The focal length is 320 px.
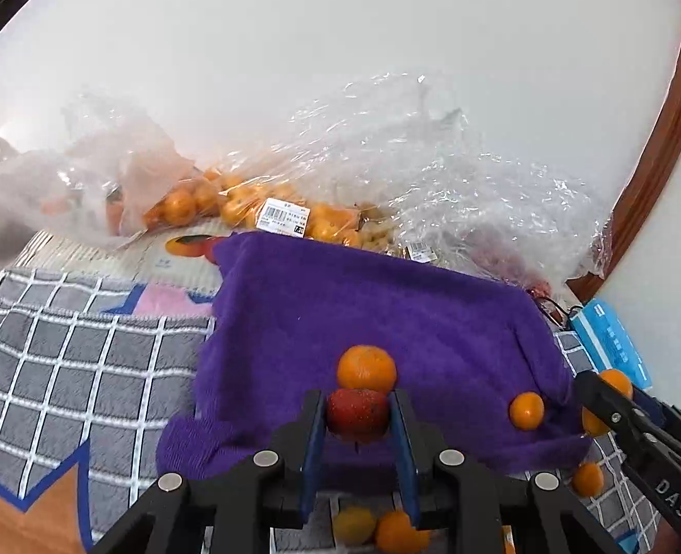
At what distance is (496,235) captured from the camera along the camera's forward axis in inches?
13.03

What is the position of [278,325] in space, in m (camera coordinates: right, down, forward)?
(-0.049, 0.038, 0.244)

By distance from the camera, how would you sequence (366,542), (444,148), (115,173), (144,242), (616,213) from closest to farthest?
(366,542) → (115,173) → (144,242) → (444,148) → (616,213)

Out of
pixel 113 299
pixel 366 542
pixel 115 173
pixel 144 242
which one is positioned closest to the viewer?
pixel 366 542

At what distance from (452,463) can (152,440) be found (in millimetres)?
172

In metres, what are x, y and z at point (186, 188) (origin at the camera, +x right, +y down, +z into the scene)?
(-0.176, -0.105, 0.325)

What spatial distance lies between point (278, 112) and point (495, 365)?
0.38m

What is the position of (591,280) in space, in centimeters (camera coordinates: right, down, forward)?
(56.0, -1.1, 55.0)

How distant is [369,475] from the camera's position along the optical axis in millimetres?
149

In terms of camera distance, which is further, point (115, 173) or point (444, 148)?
point (444, 148)

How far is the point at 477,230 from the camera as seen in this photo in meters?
0.33

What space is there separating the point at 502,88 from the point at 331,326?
1.325 ft

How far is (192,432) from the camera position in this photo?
130mm

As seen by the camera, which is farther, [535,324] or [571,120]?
[571,120]

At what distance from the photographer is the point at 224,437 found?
0.445 ft

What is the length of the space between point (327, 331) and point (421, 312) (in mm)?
105

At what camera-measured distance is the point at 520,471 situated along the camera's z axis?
7.33 inches

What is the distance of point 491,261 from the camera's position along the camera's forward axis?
36.0 cm

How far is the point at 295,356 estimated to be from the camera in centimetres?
23.0

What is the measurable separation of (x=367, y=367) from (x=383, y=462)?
67 millimetres

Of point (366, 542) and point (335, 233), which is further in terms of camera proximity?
point (335, 233)

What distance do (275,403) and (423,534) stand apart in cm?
12.5

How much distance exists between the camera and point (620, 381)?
0.13 m
